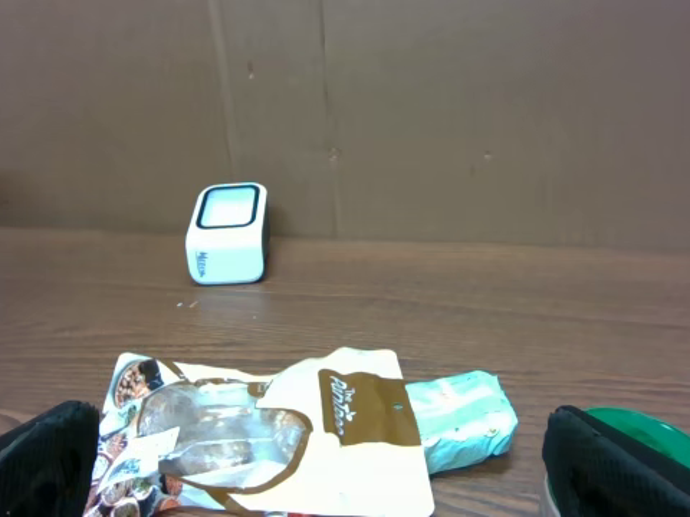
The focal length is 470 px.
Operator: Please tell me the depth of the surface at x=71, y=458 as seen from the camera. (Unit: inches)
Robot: 3.3 in from the camera.
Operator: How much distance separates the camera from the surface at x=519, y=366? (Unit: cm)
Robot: The depth is 39.2 cm.
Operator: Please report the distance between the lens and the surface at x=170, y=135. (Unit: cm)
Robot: Depth: 65.1 cm.
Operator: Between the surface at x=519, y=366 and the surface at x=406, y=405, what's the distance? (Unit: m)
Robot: Somewhere around 0.126 m.
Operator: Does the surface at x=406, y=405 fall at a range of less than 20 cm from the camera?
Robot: no
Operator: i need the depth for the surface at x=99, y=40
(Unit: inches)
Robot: It's roughly 24.2 in from the lens.
